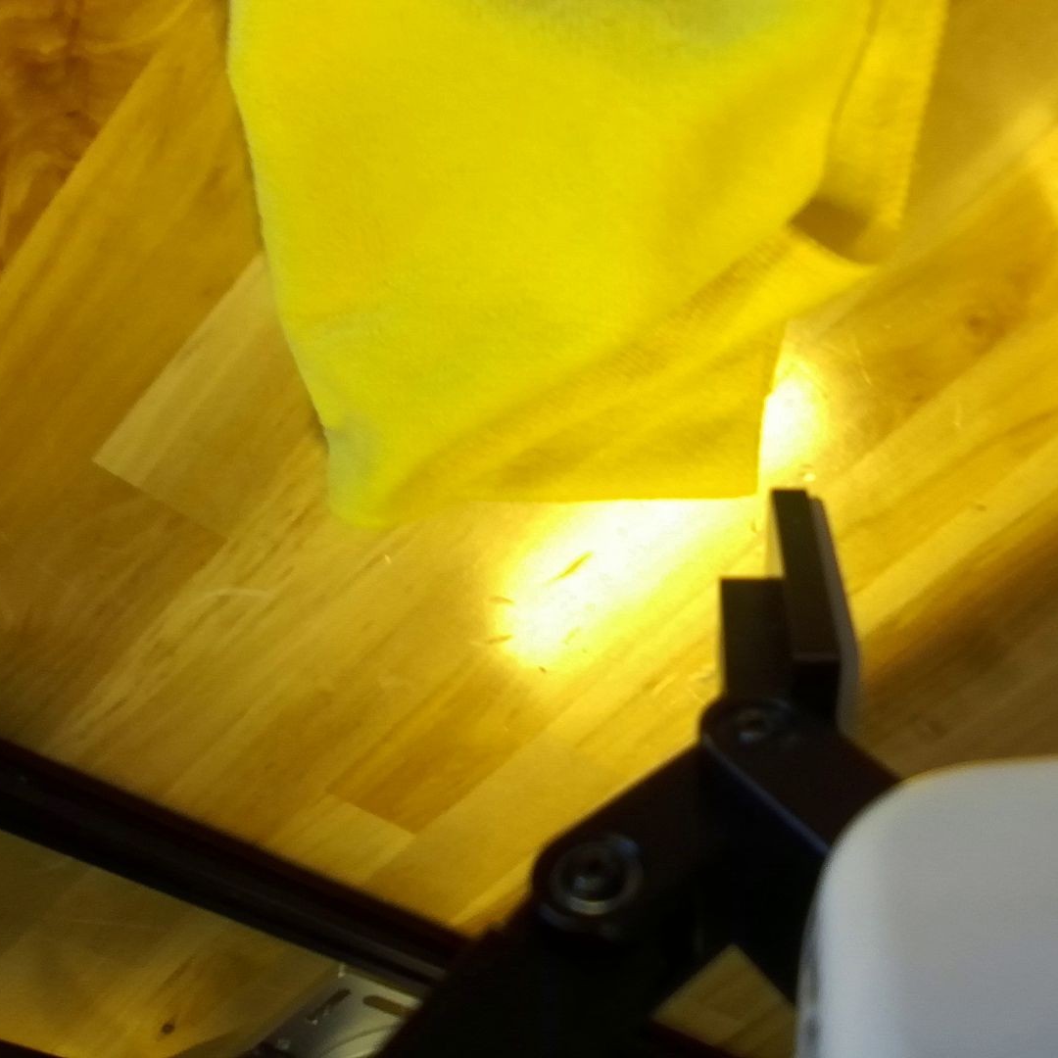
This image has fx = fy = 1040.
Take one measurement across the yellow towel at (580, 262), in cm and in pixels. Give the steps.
Physical size ≈ 15.7 cm
Opposite edges: (269, 262), (873, 262)
Size in pixels = 873 - 269 = 604 px
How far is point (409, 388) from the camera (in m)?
0.267
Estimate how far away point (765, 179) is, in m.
0.241
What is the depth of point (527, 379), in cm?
26.2
